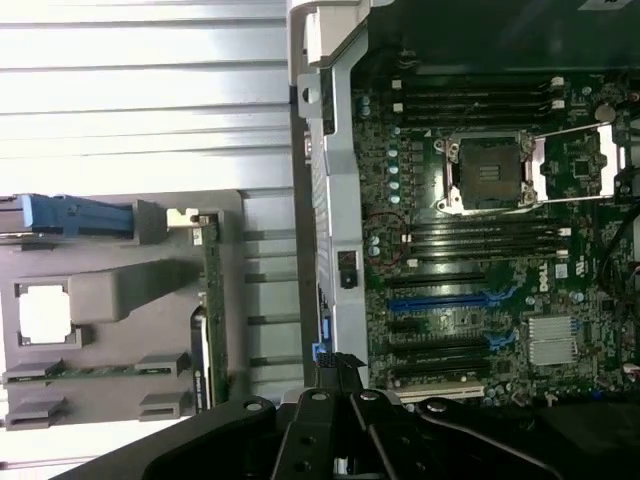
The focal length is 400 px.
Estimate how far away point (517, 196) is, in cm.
36.1
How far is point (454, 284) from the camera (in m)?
0.360
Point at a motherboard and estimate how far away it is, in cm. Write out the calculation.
Pixel: (501, 210)
Endpoints: (496, 76), (496, 405)
Size in pixels = 405 − 76 = 329 px
Actual size ≈ 30.2 cm
Depth = focal length × actual size / size in pixels = 400 × 30.2 / 329 = 36.7 cm
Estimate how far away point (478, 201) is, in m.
0.360
